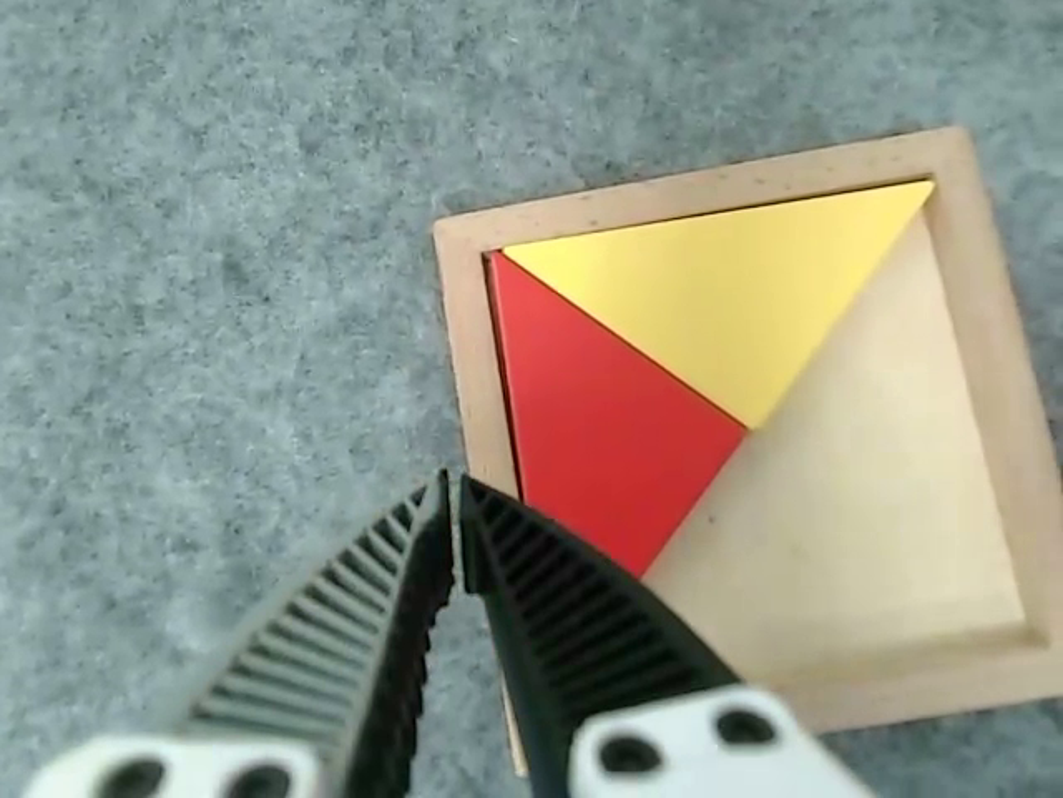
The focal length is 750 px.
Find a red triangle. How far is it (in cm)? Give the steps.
Position in the image: (622, 448)
Opposite edges: (519, 483), (622, 339)
Span in the image = √((622 - 519)² + (483 - 339)²) = 177 px
Actual span ≈ 3.8 cm
Depth = focal length × actual span / span in the image = 750 × 3.8 / 177 = 16.1 cm
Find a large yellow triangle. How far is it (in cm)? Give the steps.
Position in the image: (728, 298)
Opposite edges: (718, 213), (752, 426)
Span in the image = √((752 - 718)² + (426 - 213)²) = 216 px
Actual span ≈ 4.8 cm
Depth = focal length × actual span / span in the image = 750 × 4.8 / 216 = 16.7 cm
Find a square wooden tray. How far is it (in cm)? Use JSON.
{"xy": [914, 605], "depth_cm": 16.1}
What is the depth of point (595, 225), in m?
0.169
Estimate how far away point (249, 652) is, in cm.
8.8
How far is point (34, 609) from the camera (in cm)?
17.1
